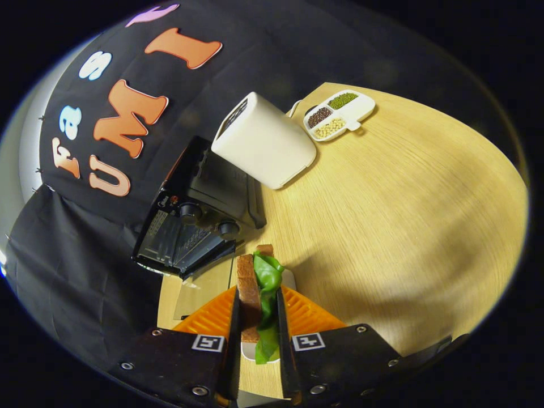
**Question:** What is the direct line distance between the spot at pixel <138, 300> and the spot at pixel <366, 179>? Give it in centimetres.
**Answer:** 125.1 cm

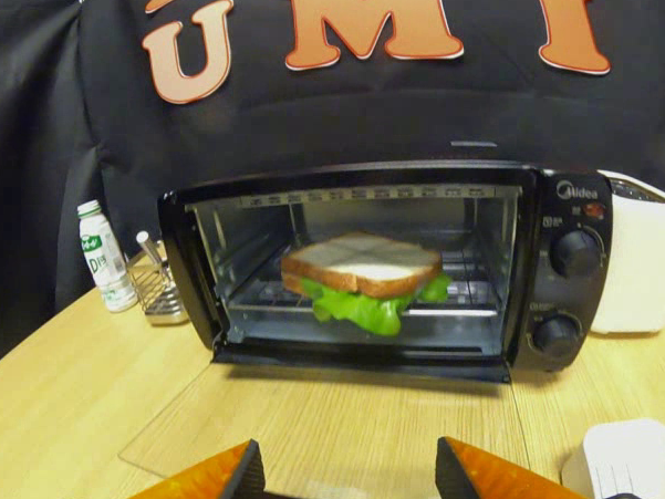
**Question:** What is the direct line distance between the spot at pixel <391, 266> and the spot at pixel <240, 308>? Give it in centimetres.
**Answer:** 13.7 cm

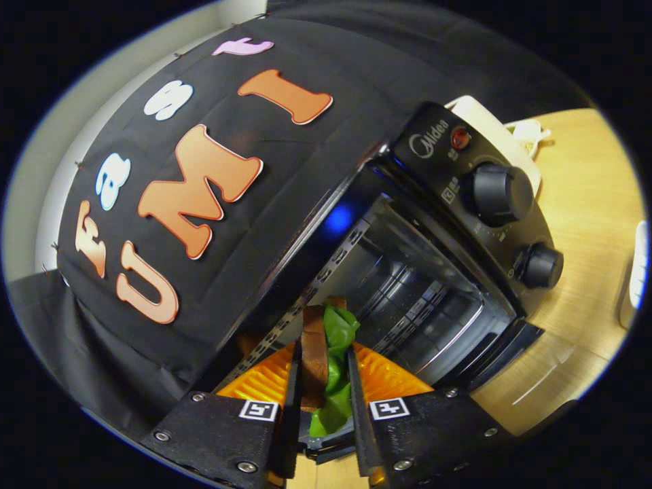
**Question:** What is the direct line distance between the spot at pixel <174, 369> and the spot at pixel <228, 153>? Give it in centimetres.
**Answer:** 90.9 cm

